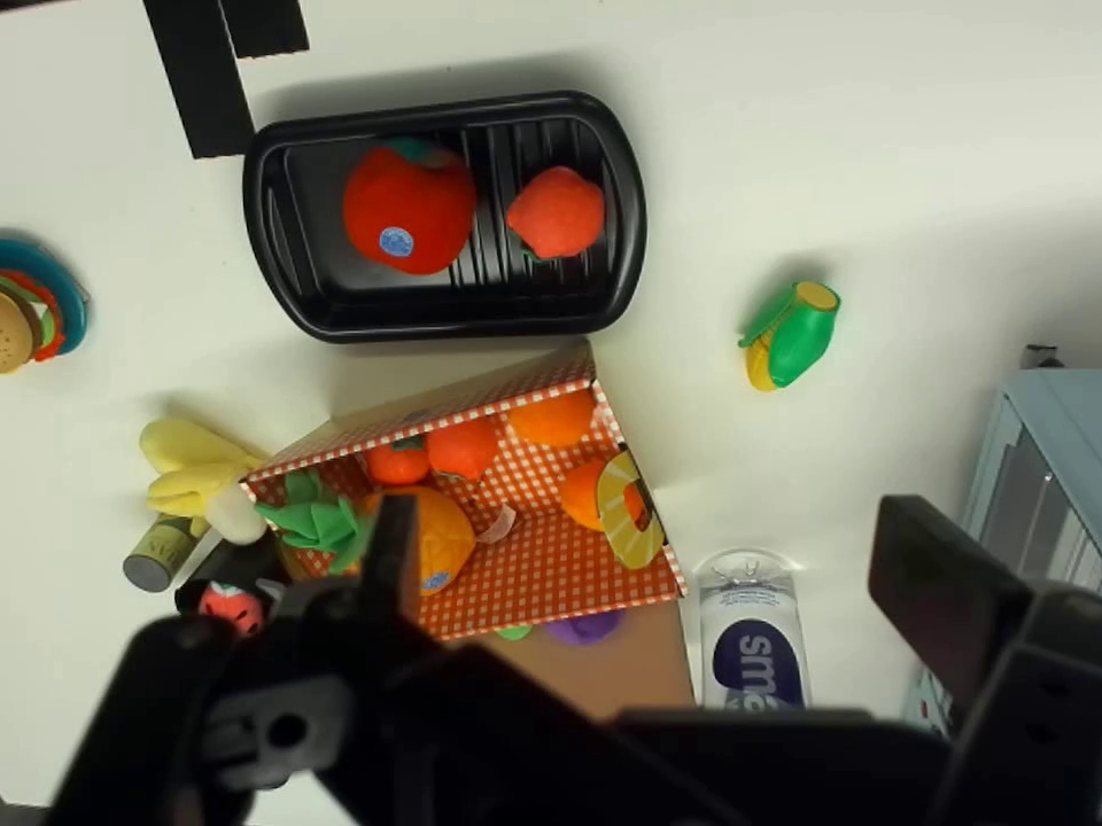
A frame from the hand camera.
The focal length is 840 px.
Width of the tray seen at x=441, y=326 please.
roughly 151 millimetres
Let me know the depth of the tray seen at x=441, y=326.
roughly 567 millimetres
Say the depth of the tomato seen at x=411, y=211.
roughly 478 millimetres
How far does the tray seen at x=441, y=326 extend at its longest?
roughly 264 millimetres
